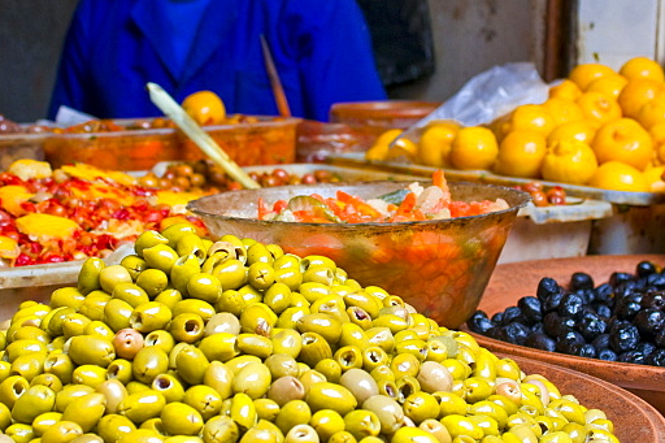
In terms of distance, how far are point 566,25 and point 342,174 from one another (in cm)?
134

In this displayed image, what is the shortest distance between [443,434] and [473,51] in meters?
3.32

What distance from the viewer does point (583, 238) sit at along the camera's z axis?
2.30 m

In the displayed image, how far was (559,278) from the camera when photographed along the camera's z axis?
6.61ft

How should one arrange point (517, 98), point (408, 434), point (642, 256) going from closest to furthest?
point (408, 434) < point (642, 256) < point (517, 98)

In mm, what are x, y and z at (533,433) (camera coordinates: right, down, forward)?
(190, 200, 1136)

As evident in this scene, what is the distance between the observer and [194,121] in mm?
2568

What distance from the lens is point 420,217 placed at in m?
1.62

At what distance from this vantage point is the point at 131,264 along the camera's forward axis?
1260 millimetres

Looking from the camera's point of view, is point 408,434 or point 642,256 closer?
point 408,434

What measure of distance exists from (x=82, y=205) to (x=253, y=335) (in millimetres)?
795

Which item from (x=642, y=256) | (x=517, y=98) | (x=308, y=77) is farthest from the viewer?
(x=308, y=77)

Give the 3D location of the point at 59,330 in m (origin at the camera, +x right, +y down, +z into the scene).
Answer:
(-0.27, 0.11, 1.18)

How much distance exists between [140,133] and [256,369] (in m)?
1.46

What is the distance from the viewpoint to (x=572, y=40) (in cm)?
336

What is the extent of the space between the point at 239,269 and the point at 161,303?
0.09 metres

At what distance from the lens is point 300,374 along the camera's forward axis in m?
1.09

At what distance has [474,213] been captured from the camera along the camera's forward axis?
1674 millimetres

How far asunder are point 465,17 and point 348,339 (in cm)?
328

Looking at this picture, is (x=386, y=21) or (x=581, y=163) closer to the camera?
(x=581, y=163)

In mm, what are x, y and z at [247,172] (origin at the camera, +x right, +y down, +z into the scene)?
(-165, -96, 2337)

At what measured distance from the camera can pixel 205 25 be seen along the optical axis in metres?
4.22
